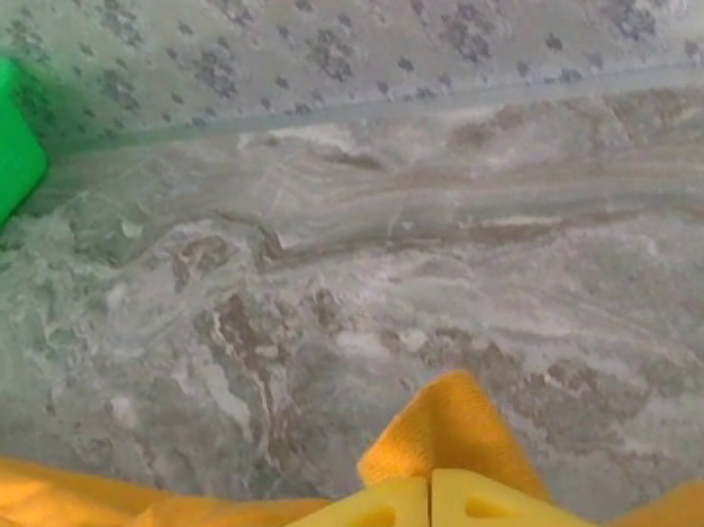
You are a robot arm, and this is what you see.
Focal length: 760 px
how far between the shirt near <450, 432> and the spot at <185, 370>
About 15.1 inches.
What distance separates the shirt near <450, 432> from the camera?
About 4.4 inches.
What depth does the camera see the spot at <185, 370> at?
About 18.7 inches.
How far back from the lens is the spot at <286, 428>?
About 16.2 inches.
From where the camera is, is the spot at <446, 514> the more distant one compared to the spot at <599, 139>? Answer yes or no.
No.
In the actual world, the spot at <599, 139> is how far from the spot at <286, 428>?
About 9.8 inches.
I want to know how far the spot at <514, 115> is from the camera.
About 19.6 inches.
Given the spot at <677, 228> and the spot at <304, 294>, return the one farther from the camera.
The spot at <304, 294>.
